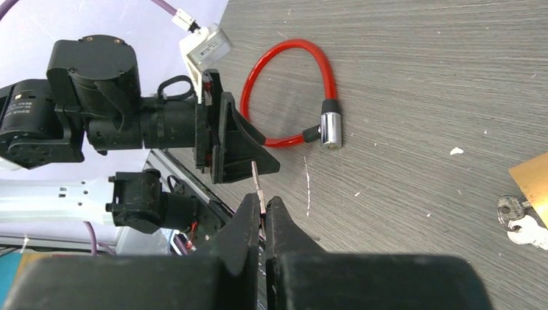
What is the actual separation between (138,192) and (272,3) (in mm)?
399

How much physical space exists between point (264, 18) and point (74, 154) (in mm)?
412

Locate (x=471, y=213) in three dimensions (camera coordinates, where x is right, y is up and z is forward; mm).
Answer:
(166, -49, 267)

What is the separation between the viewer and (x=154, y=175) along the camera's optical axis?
51.0 centimetres

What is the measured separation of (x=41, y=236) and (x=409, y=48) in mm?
833

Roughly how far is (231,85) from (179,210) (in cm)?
25.2

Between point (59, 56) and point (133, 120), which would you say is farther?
point (133, 120)

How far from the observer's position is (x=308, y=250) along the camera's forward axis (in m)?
0.08

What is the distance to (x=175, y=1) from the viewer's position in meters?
0.73

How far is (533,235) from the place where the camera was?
0.23 metres

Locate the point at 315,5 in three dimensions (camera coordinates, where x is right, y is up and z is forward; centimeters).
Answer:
(6.3, 22.7, 48.9)

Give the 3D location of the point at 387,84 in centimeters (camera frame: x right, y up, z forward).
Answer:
(12.7, 7.9, 36.0)

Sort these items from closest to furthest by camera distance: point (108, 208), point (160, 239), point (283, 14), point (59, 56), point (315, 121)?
1. point (59, 56)
2. point (315, 121)
3. point (108, 208)
4. point (283, 14)
5. point (160, 239)

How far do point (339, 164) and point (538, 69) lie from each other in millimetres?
198

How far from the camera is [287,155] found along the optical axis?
1.464 ft

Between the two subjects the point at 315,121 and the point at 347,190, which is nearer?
the point at 347,190

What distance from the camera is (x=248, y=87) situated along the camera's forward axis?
21.67 inches

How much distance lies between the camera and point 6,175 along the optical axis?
0.48m

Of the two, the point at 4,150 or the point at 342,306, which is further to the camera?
the point at 4,150

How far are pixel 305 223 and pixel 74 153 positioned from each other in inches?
10.35

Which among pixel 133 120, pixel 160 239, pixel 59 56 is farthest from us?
pixel 160 239

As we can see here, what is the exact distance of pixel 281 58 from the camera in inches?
20.28

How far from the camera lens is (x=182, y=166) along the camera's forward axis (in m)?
0.68
